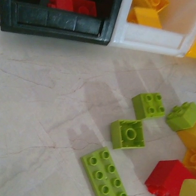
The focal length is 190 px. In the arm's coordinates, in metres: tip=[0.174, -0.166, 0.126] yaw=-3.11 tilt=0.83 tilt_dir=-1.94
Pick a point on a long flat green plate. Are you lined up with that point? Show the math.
Long flat green plate: at (104, 178)
Going straight down, the gripper lands at: (40, 183)
Gap right in the picture: about 0.066 m
Gap up in the picture: about 0.004 m
Picture right, in the arm's axes = (cos(yaw), sin(yaw)) = (cos(-3.11), sin(-3.11)) = (-1.000, -0.032)
Picture up, in the arm's axes = (-sin(yaw), cos(yaw)) = (0.032, -1.000)
Move = gap right * picture right + gap up * picture up = 0.066 * (-1.000, -0.032) + 0.004 * (0.032, -1.000) = (-0.066, -0.006) m
Target = tip + move = (0.174, -0.166) + (-0.066, -0.006) = (0.108, -0.172) m
Distance to move = sqrt((-0.066)^2 + (-0.006)^2) = 0.066 m
Lined up (within 0.02 m)? 0.066 >= 0.02, so no
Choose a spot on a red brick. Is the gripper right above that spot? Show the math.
Red brick: at (168, 181)
Going straight down, the gripper lands at: (40, 183)
Gap right in the picture: about 0.131 m
Gap up in the picture: about 0.000 m
Picture right, in the arm's axes = (cos(yaw), sin(yaw)) = (cos(-3.11), sin(-3.11)) = (-1.000, -0.032)
Picture up, in the arm's axes = (-sin(yaw), cos(yaw)) = (0.032, -1.000)
Move = gap right * picture right + gap up * picture up = 0.131 * (-1.000, -0.032) + 0.000 * (0.032, -1.000) = (-0.131, -0.004) m
Target = tip + move = (0.174, -0.166) + (-0.131, -0.004) = (0.043, -0.170) m
Distance to move = sqrt((-0.131)^2 + (-0.004)^2) = 0.131 m
Lined up (within 0.02 m)? 0.131 >= 0.02, so no
